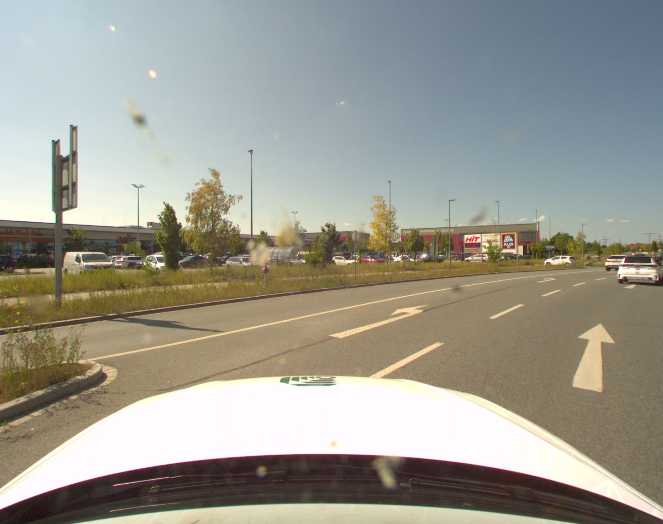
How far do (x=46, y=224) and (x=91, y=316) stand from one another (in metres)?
53.5

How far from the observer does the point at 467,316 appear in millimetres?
8323

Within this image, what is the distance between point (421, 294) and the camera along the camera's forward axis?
492 inches

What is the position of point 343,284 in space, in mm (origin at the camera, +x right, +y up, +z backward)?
(508, -1035, -16293)

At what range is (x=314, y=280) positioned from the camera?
15.1 meters

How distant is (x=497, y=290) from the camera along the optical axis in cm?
1379

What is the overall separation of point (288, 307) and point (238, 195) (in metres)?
12.3

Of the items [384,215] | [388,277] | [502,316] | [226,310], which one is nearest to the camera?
[502,316]

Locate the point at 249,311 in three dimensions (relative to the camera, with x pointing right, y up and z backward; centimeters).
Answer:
(-218, -128, -891)

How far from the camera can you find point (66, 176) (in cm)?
840

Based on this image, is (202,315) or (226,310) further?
(226,310)

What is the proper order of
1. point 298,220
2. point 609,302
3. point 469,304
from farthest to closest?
1. point 298,220
2. point 609,302
3. point 469,304

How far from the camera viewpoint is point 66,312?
25.3 ft

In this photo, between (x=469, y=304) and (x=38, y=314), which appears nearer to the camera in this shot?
(x=38, y=314)

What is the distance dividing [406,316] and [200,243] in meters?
13.8

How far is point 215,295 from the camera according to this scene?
1122 centimetres

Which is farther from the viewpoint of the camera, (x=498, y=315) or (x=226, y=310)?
(x=226, y=310)

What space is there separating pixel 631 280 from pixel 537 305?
48.6 ft

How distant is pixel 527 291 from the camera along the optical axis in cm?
1363

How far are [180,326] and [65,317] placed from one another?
3058 millimetres

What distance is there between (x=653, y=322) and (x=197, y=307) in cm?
1098

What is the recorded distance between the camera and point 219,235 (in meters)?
20.8

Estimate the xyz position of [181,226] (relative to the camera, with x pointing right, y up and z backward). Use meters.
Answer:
(-10.64, 2.45, -23.31)
